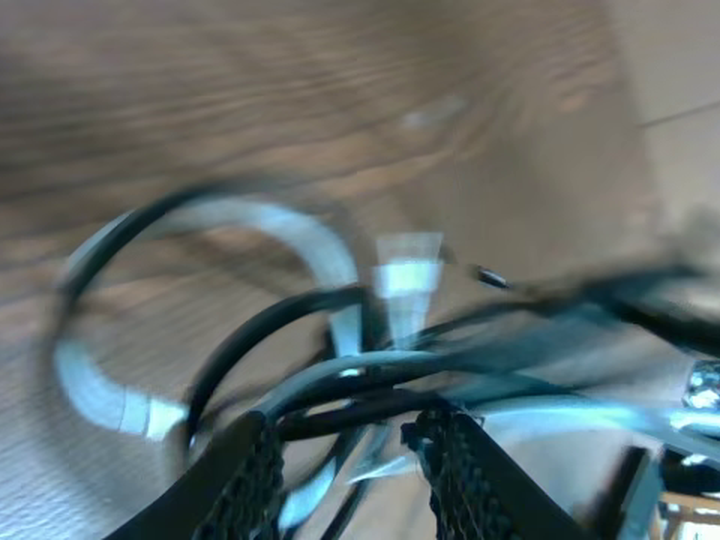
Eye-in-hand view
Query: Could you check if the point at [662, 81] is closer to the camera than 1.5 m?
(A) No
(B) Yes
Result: (B)
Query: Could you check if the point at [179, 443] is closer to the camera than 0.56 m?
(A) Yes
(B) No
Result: (A)
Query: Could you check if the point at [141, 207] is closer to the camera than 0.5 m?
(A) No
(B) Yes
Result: (B)
